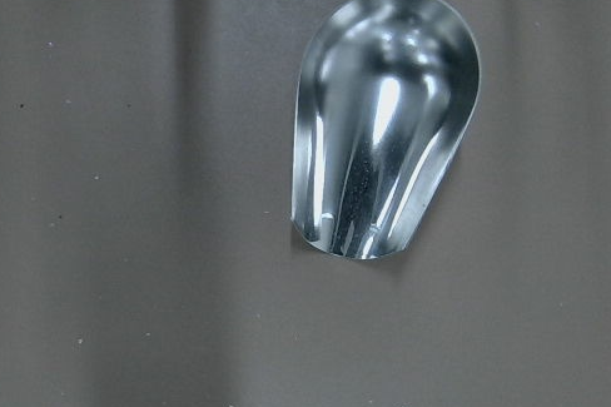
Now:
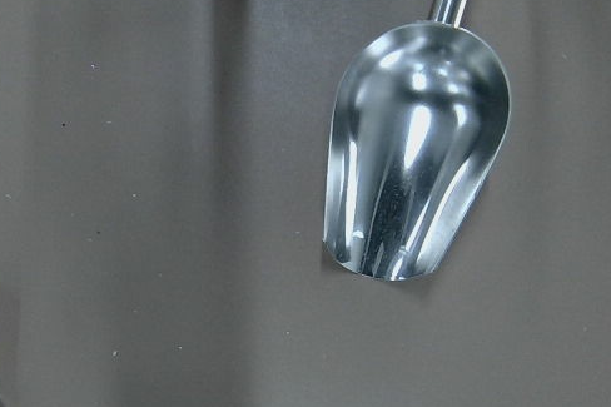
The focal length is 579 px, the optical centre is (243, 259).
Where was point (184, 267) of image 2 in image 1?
[150, 251]
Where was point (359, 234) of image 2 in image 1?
[329, 215]
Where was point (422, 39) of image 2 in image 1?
[389, 7]
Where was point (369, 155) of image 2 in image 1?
[337, 131]
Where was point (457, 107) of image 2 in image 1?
[427, 77]
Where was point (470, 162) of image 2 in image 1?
[440, 134]
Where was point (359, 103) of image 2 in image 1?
[326, 76]
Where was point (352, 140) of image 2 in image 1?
[319, 116]
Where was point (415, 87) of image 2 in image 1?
[383, 58]
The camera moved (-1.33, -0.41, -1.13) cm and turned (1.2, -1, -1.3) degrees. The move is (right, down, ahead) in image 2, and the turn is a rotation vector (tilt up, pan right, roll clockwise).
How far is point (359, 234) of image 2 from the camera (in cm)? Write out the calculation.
Same point in image 1: (329, 215)
Lens distortion: small
With the camera's turn undone = (329, 215) rotated by (-1.2, 1, 1.3) degrees = (340, 229)
Shift in x = 340 - 359 = -19 px
Pixels from centre = 340 - 243 = 97 px
Depth = (focal length * move right - pixels from centre * move ahead) / shift = (579 * (-1.33) - 97 * (-1.13)) / (-19) = (-770.07 - (-109.61)) / (-19) = -660.46 / (-19) = 34.8 cm
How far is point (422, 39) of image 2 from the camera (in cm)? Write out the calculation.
Same point in image 1: (389, 7)
Lens distortion: small
With the camera's turn undone = (389, 7) rotated by (-1.2, 1, 1.3) degrees = (404, 24)
Shift in x = 404 - 422 = -18 px
Pixels from centre = 404 - 243 = 161 px
Depth = (focal length * move right - pixels from centre * move ahead) / shift = (579 * (-1.33) - 161 * (-1.13)) / (-18) = (-770.07 - (-181.93)) / (-18) = -588.14 / (-18) = 32.7 cm
